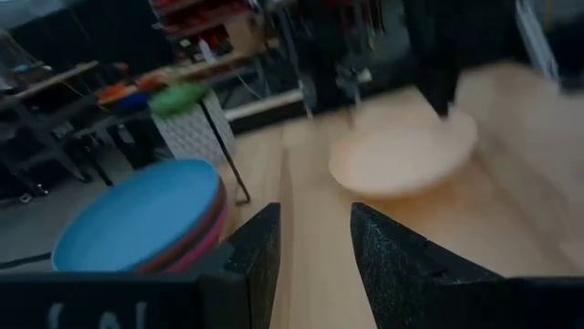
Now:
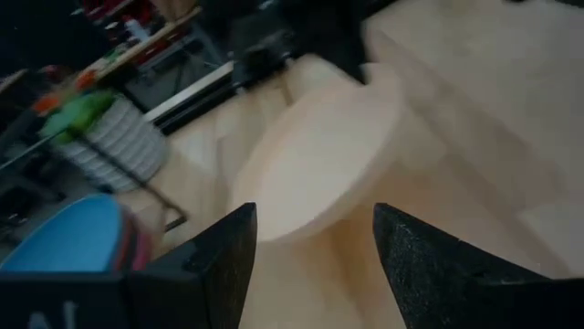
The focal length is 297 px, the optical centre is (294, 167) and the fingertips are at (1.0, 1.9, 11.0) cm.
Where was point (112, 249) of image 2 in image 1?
[203, 209]
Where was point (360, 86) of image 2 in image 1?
[439, 120]
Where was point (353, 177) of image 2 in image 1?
[420, 177]
